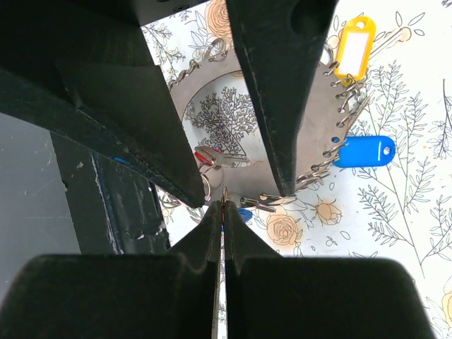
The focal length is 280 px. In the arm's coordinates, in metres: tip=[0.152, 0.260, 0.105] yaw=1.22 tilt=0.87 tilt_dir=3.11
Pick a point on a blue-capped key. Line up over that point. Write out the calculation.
Blue-capped key: at (363, 151)
Going straight down, the gripper lands at: (264, 189)
Error right in the image ~ 0.074 m
Error up in the image ~ 0.031 m
Image right, in the arm's axes = (cos(yaw), sin(yaw)) = (cos(1.22), sin(1.22)) = (0.344, 0.939)
Image up, in the arm's axes = (-sin(yaw), cos(yaw)) = (-0.939, 0.344)
Move = error right * image right + error up * image up = 0.074 * (0.344, 0.939) + 0.031 * (-0.939, 0.344) = (-0.004, 0.080) m
Target = tip + move = (0.152, 0.260) + (-0.004, 0.080) = (0.148, 0.340) m
Length of the move = sqrt((-0.004)**2 + 0.080**2) = 0.080 m
Lined up already (within 0.02 m)? 0.080 >= 0.02, so no
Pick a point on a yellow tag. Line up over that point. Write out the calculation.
Yellow tag: at (360, 30)
Going straight down, the gripper lands at: (264, 189)
Error right in the image ~ 0.071 m
Error up in the image ~ 0.118 m
Image right, in the arm's axes = (cos(yaw), sin(yaw)) = (cos(1.22), sin(1.22)) = (0.344, 0.939)
Image up, in the arm's axes = (-sin(yaw), cos(yaw)) = (-0.939, 0.344)
Move = error right * image right + error up * image up = 0.071 * (0.344, 0.939) + 0.118 * (-0.939, 0.344) = (-0.086, 0.107) m
Target = tip + move = (0.152, 0.260) + (-0.086, 0.107) = (0.066, 0.367) m
Length of the move = sqrt((-0.086)**2 + 0.107**2) = 0.137 m
Lined up already (within 0.02 m)? 0.137 >= 0.02, so no
